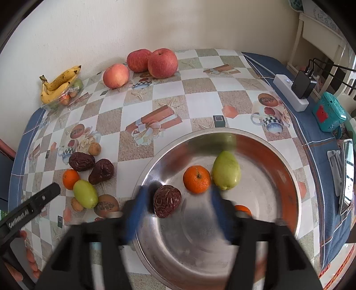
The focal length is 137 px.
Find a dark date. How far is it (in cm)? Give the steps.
Pixel: (167, 201)
Endpoints: (155, 191), (175, 210)
Span in the image = √((175 - 155)² + (210 - 191)²) = 28 px
Actual span ≈ 3.4 cm
Depth = focal length · actual span / span in the image = 137 · 3.4 / 28 = 16.6 cm
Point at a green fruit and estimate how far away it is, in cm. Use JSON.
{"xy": [226, 170], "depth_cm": 15.9}
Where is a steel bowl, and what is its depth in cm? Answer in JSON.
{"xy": [278, 160], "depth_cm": 15.7}
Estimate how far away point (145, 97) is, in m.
0.268
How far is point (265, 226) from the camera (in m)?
0.061
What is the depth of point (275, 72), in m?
0.290
